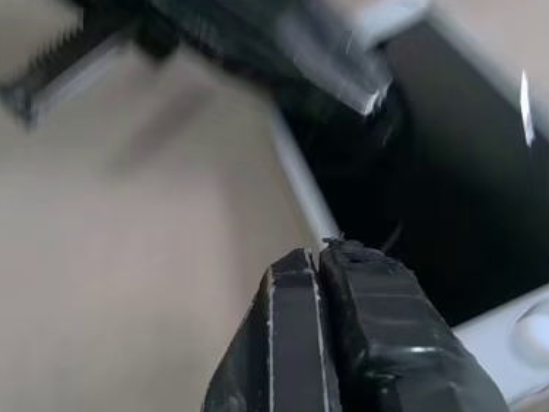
The spot at pixel (513, 370) is how far from the camera (millimetres)?
Answer: 101 mm
Order the spot at pixel (238, 73) and the spot at pixel (384, 345) by distance to the camera: which is closest?
Answer: The spot at pixel (384, 345)
Which is at a greater distance from the camera, the spot at pixel (362, 142) or the spot at pixel (320, 316)?
Answer: The spot at pixel (362, 142)
Based on this photo, what's the distance between the spot at pixel (238, 73) and the spot at pixel (384, 345) (millimetres)?
Answer: 93 mm
What's the distance to the spot at pixel (314, 40) from the camera position (millimetres)?
Answer: 131 mm
